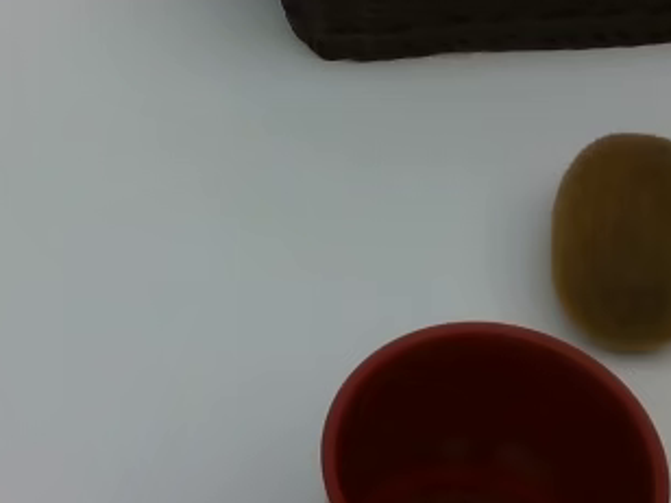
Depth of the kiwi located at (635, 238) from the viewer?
451 millimetres
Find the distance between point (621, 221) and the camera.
455 millimetres
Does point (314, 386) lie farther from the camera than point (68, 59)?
no
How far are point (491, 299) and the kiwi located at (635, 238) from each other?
56 millimetres
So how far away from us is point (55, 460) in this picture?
428 millimetres
